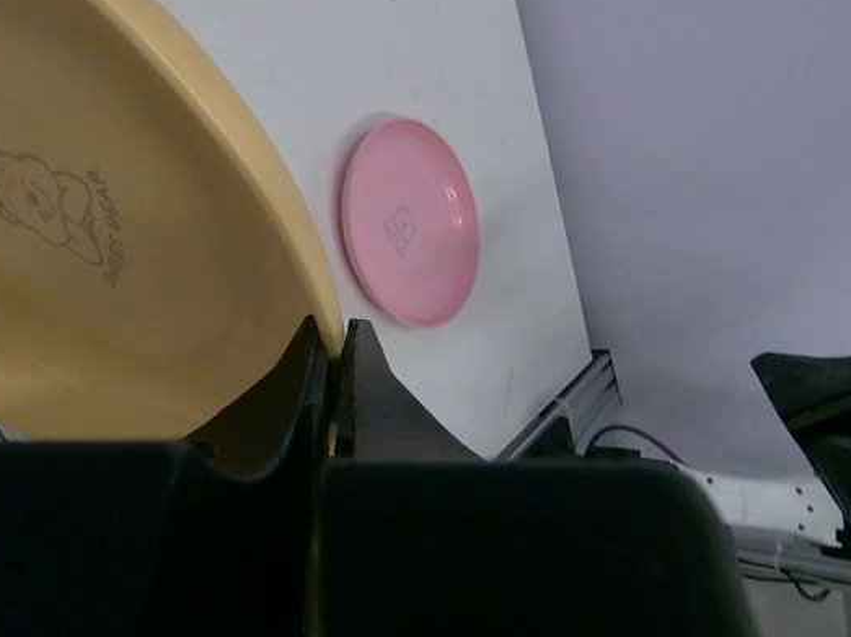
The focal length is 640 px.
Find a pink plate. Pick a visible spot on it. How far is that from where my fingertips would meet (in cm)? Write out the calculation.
Where the fingertips would meet: pixel (342, 329), depth ~ 14.9 cm
Pink plate: pixel (408, 201), depth ~ 62.5 cm
Ahead = object depth - fingertip depth = 62.5 - 14.9 = 47.6 cm
Right of the fingertips ~ 4.6 cm
Down from the fingertips ~ -6.9 cm
Total distance = sqrt(ahead**2 + right**2 + down**2) = sqrt(47.6**2 + 4.6**2 + (-6.9)**2) = 48.3 cm
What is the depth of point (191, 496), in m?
0.039
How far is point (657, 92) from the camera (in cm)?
83.0
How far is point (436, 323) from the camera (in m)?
0.612
